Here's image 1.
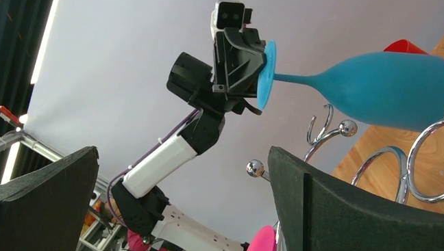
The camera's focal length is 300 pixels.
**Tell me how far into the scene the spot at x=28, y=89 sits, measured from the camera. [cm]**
About 266.6 cm from the camera.

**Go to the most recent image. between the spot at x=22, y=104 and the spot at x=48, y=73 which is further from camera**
The spot at x=22, y=104 is more distant.

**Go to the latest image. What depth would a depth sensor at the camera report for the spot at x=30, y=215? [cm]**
That's 8.4 cm.

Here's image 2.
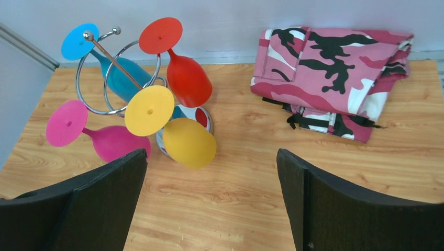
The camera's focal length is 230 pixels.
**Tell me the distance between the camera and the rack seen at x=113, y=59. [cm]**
33.6 cm from the camera.

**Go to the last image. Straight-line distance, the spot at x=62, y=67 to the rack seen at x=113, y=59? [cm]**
Roughly 66.0 cm.

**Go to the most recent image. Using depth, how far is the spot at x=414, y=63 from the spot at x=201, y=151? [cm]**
Roughly 48.0 cm in a straight line.

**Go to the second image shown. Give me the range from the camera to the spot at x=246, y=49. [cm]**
Roughly 59.4 cm.

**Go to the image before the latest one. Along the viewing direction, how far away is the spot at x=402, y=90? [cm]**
The camera is 29.7 cm from the spot at x=402, y=90.

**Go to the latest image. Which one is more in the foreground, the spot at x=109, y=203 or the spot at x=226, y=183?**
Pretty sure it's the spot at x=109, y=203.

